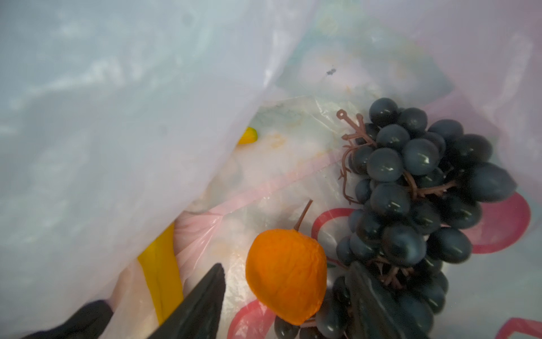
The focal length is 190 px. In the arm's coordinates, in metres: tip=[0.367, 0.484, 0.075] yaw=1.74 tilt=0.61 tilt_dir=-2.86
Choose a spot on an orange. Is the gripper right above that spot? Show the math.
Orange: at (286, 276)
Going straight down, the gripper lands at: (284, 266)
Gap right in the image ≈ 0.001 m
Gap up in the image ≈ -0.004 m
Image right, in the arm's axes = (cos(yaw), sin(yaw)) = (cos(1.74), sin(1.74)) = (-0.168, 0.986)
Image up, in the arm's axes = (-sin(yaw), cos(yaw)) = (-0.986, -0.168)
Move = gap right × image right + gap up × image up = 0.001 × (-0.168, 0.986) + (-0.004) × (-0.986, -0.168) = (0.004, 0.002) m
Target = tip + move = (0.367, 0.484) + (0.004, 0.002) = (0.371, 0.486) m
Distance to move = √(0.004² + 0.002²) = 0.004 m
Lined up (within 0.02 m)? 0.004 < 0.02, so yes
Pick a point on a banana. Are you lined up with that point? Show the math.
Banana: at (159, 270)
Going straight down, the gripper lands at: (284, 266)
Gap right in the image ≈ -0.085 m
Gap up in the image ≈ -0.011 m
Image right, in the arm's axes = (cos(yaw), sin(yaw)) = (cos(1.74), sin(1.74)) = (-0.168, 0.986)
Image up, in the arm's axes = (-sin(yaw), cos(yaw)) = (-0.986, -0.168)
Move = gap right × image right + gap up × image up = -0.085 × (-0.168, 0.986) + (-0.011) × (-0.986, -0.168) = (0.025, -0.082) m
Target = tip + move = (0.367, 0.484) + (0.025, -0.082) = (0.392, 0.402) m
Distance to move = √(0.025² + (-0.082)²) = 0.086 m
Lined up (within 0.02 m)? 0.086 ≥ 0.02, so no
